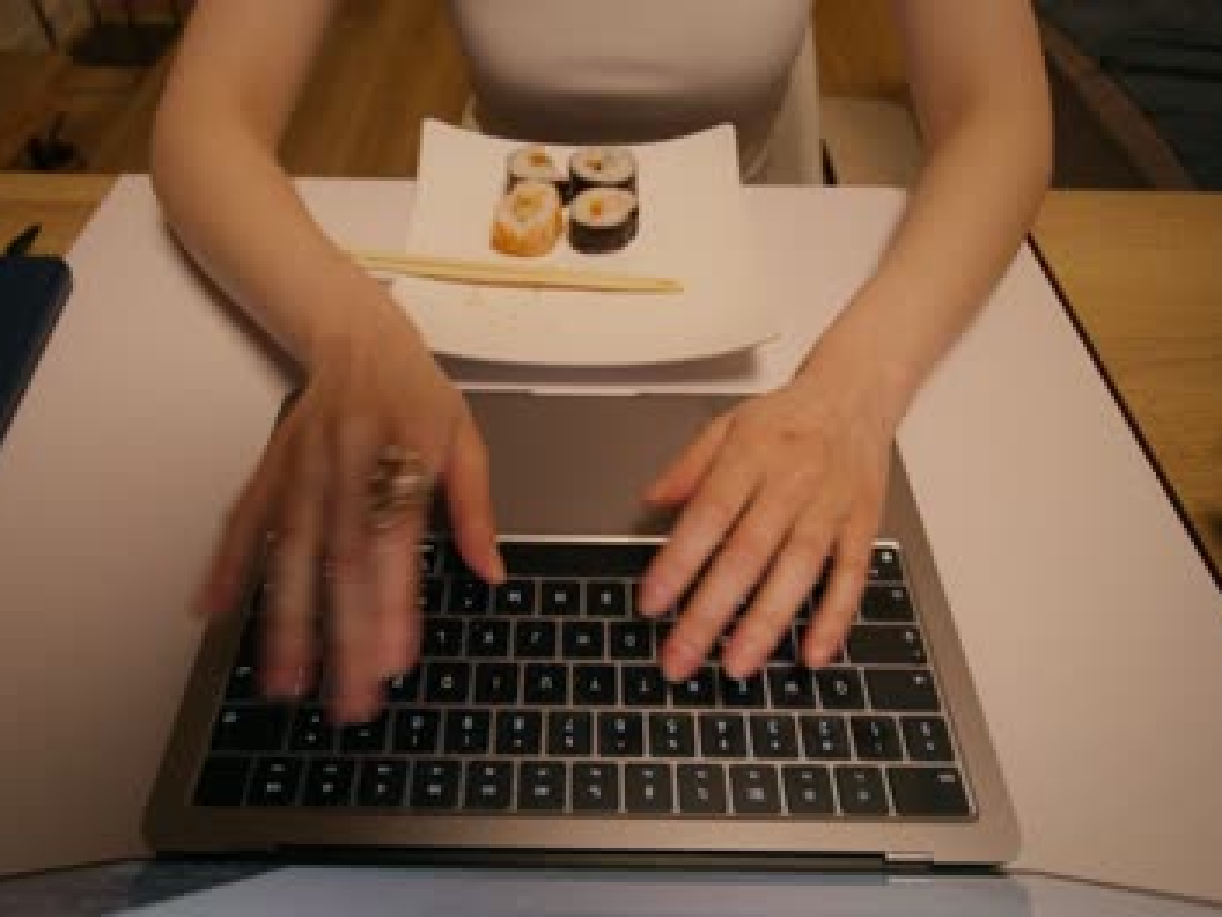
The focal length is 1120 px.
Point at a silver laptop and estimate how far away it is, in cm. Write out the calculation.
Position in the image: (598, 699)
Edge pixels: (182, 713), (973, 692)
Span in pixels = √((973 − 182)² + (713 − 692)²) = 791 px
Real span ≈ 29.7 cm
Depth = focal length × real span / span in pixels = 1120 × 29.7 / 791 = 42.1 cm
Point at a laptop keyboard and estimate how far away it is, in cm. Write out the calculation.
Position in the image: (605, 710)
Edge pixels: (216, 724), (939, 710)
Span in pixels = √((939 − 216)² + (724 − 710)²) = 723 px
Real span ≈ 27.3 cm
Depth = focal length × real span / span in pixels = 1120 × 27.3 / 723 = 42.3 cm
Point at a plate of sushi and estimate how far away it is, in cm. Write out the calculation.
Position in the image: (584, 237)
Edge pixels: (407, 237), (755, 265)
Span in pixels = √((755 − 407)² + (265 − 237)²) = 349 px
Real span ≈ 20.0 cm
Depth = focal length × real span / span in pixels = 1120 × 20.0 / 349 = 64.2 cm
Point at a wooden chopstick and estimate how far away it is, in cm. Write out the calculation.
Position in the image: (505, 272)
Edge pixels: (352, 255), (678, 290)
Span in pixels = √((678 − 352)² + (290 − 255)²) = 328 px
Real span ≈ 18.1 cm
Depth = focal length × real span / span in pixels = 1120 × 18.1 / 328 = 61.8 cm
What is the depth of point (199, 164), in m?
0.651
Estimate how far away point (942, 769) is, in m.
0.414
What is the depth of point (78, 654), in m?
0.462
